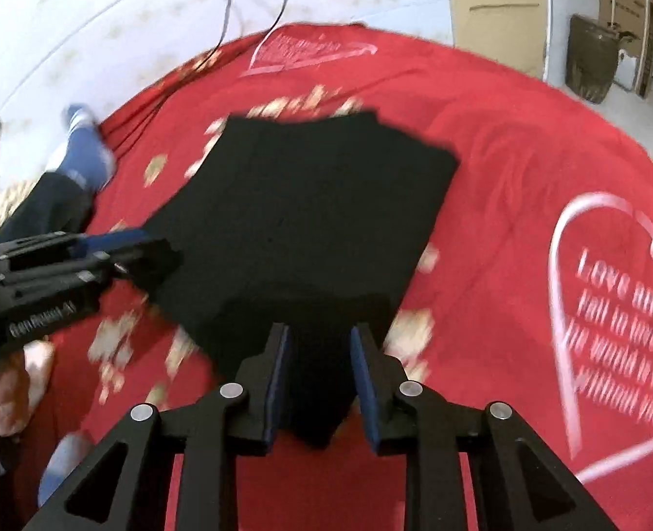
Find the depth of the spot at (103, 405).
[A] 17.2 centimeters
[B] 29.7 centimeters
[C] 51.4 centimeters
Answer: [A]
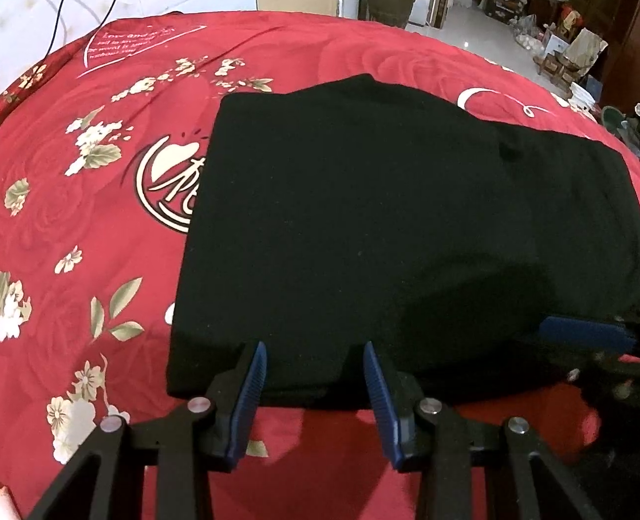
Find the depth of the spot at (170, 132).
[A] 20.2 centimeters
[B] 31.1 centimeters
[C] 13.1 centimeters
Answer: [A]
